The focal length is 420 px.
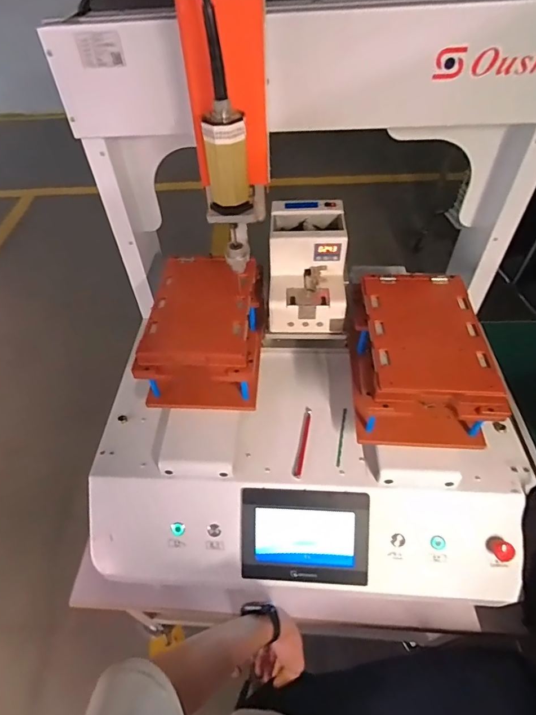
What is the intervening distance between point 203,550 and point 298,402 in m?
0.29

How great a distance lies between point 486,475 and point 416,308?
0.903 ft

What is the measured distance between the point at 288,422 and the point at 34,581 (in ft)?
3.71

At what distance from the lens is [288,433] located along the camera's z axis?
2.361 feet

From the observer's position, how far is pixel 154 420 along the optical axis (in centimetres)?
75.1

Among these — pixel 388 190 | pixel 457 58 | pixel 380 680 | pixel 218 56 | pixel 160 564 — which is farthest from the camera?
pixel 388 190

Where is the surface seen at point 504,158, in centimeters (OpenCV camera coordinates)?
(36.9, -31.0, 67.1)

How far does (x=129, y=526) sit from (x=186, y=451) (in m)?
0.15

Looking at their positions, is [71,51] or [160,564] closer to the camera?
[71,51]

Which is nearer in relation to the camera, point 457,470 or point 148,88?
point 148,88

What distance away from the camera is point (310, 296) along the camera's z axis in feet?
2.28

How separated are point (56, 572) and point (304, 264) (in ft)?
4.25

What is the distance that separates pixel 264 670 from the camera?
25.13 inches

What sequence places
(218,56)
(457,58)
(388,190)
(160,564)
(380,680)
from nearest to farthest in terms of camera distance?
(218,56) < (457,58) < (380,680) < (160,564) < (388,190)

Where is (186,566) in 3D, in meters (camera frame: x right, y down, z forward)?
(-0.133, 0.340, 0.671)

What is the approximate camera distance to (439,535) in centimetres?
64.4

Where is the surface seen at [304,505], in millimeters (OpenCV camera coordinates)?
(57, 233, 659)

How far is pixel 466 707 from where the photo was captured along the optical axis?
1.906 ft

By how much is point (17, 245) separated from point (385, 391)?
2.11 m

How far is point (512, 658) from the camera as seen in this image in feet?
2.08

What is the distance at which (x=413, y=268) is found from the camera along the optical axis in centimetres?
229.4

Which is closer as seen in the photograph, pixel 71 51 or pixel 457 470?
pixel 71 51

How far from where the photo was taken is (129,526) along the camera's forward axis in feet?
2.22
